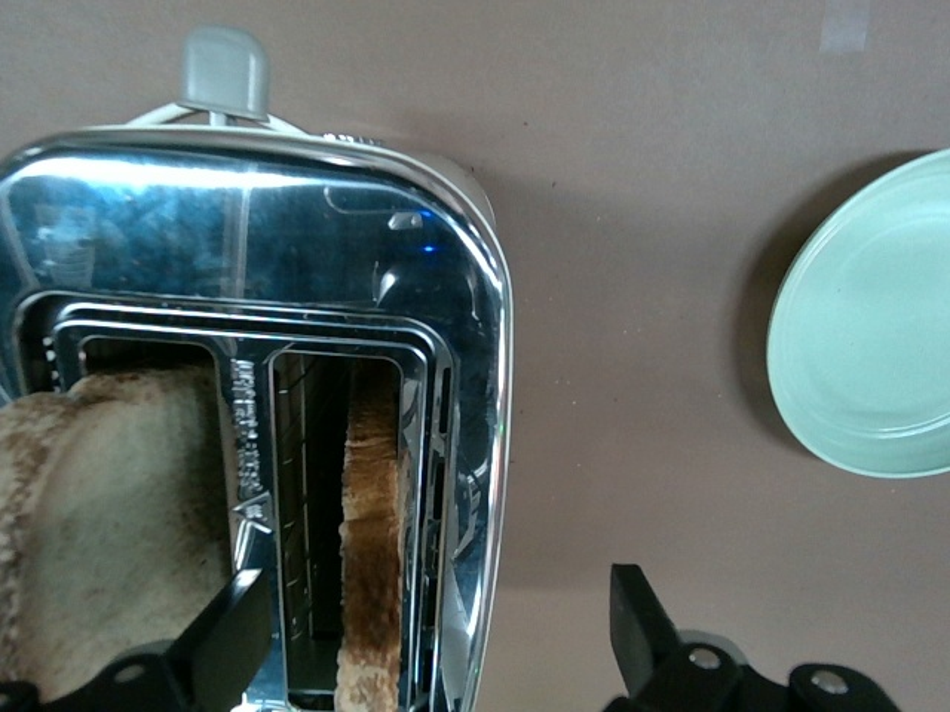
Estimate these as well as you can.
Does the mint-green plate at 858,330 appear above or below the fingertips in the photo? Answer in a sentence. In the photo, the mint-green plate at 858,330 is above the fingertips.
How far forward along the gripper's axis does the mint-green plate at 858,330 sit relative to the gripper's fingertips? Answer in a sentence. Depth-wise, along the approach, the mint-green plate at 858,330 lies in front of the fingers by 19 centimeters.
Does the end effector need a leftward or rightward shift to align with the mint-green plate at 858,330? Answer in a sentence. The lateral correction needed for the mint-green plate at 858,330 is to the right.
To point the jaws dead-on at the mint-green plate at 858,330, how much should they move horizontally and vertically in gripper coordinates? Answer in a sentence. To center the mint-green plate at 858,330 on the tool axis, the gripper moves 24 centimeters to the right and 7 centimeters up.
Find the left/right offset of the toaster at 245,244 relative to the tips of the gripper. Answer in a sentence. The left-right offset of the toaster at 245,244 with respect to the end effector is 5 centimeters to the left.
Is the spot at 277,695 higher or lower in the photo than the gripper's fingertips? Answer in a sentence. The spot at 277,695 is lower in the photo.
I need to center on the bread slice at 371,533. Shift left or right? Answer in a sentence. Measured against the claw, the bread slice at 371,533 lies left.
